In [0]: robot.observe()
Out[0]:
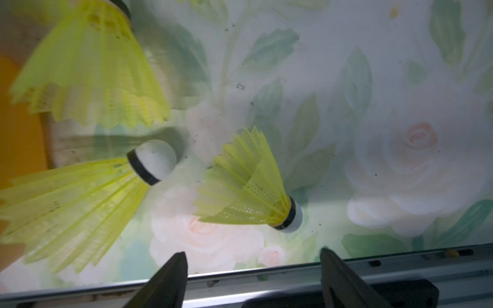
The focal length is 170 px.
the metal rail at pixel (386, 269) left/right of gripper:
right
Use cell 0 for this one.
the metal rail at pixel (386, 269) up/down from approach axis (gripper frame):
80 millimeters down
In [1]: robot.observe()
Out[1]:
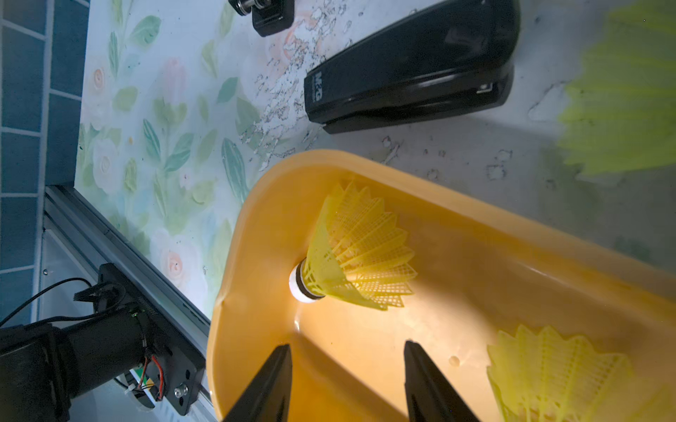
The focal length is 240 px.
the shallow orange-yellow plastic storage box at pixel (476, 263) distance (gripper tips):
88 millimeters
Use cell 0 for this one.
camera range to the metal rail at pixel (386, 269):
171 millimeters
